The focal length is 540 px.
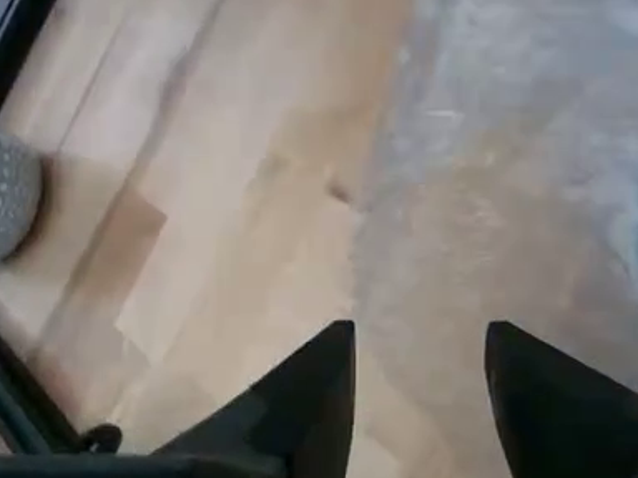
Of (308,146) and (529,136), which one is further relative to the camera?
(308,146)

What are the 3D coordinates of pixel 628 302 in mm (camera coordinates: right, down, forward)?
(100, 21, 164)

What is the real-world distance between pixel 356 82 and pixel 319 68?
0.077ft

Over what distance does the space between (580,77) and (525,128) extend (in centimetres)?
2.6

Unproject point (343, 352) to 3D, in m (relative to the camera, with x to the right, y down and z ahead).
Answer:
(0.004, 0.018, 0.087)

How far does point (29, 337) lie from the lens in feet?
1.088

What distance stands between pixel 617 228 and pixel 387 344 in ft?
0.307

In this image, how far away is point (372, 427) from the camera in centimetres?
20.4

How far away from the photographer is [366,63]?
0.243m

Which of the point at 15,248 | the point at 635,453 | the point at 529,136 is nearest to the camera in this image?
the point at 635,453

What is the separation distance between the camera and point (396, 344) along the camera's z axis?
0.676 ft

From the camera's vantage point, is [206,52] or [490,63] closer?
[490,63]

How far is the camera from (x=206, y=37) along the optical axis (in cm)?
30.7

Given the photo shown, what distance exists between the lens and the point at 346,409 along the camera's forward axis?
0.089 m

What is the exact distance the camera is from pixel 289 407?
0.068 metres

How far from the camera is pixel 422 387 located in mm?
197

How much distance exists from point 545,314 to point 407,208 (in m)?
0.068

